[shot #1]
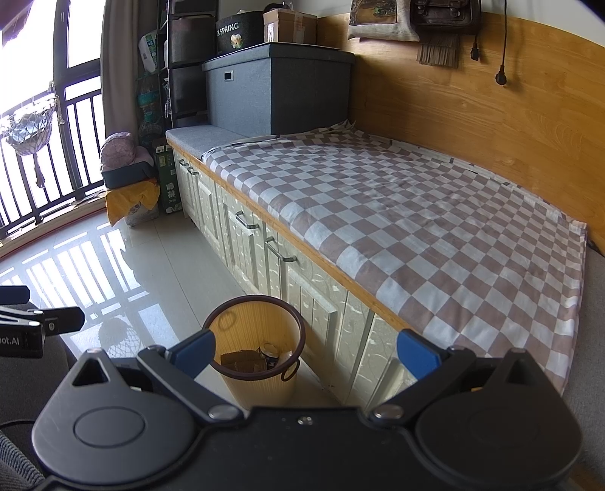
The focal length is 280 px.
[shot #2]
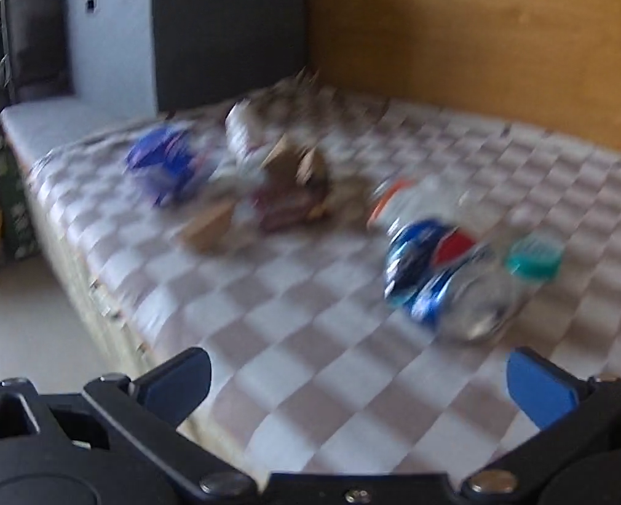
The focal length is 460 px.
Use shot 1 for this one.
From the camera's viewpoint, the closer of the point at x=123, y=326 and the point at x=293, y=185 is the point at x=293, y=185.
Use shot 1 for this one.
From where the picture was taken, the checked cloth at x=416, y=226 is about 0.463 m away.
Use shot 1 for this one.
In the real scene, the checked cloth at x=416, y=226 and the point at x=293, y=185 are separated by 0.269 m, point to point.
